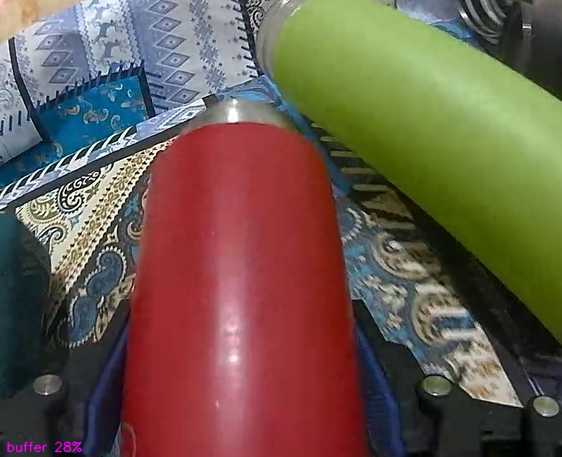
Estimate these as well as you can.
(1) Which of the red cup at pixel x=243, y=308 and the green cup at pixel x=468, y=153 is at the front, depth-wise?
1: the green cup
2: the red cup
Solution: 2
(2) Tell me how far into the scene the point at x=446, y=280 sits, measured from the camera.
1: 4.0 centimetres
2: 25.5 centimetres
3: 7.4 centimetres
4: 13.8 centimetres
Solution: 4
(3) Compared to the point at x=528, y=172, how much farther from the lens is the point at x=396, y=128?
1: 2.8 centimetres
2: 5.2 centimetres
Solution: 1
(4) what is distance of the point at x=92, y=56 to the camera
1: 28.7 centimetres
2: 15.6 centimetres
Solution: 1
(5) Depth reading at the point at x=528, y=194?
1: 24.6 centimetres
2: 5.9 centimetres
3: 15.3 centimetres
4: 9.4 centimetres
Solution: 4
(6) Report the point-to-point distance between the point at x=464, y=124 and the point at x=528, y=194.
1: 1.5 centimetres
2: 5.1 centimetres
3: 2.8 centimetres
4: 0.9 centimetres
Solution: 3
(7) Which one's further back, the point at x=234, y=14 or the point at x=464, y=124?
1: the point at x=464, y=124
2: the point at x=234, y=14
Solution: 2
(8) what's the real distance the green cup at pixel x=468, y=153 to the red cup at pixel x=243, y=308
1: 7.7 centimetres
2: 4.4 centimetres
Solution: 1
